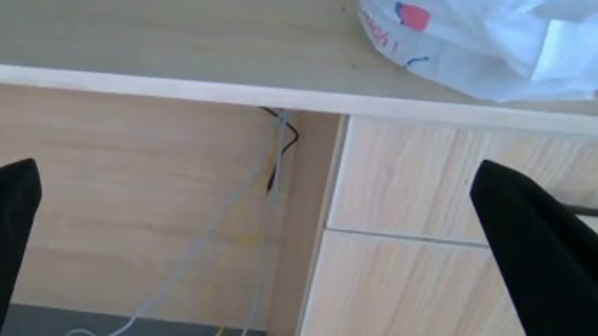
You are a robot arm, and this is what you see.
How far does the camera sit from the spot at pixel <498, 94>?
around 0.477 m
Find the difference in distance from the camera, the spot at pixel <26, 129> versus the spot at pixel <392, 39>.
around 0.507 m
nearer the camera? the spot at pixel <310, 61> or the spot at pixel <155, 119>
the spot at pixel <310, 61>
Which would the camera see as farther away: the spot at pixel <336, 61> or the spot at pixel <139, 152>?
the spot at pixel <139, 152>
how far away is the spot at pixel <139, 152> from the spot at pixel <498, 94>
around 0.727 m
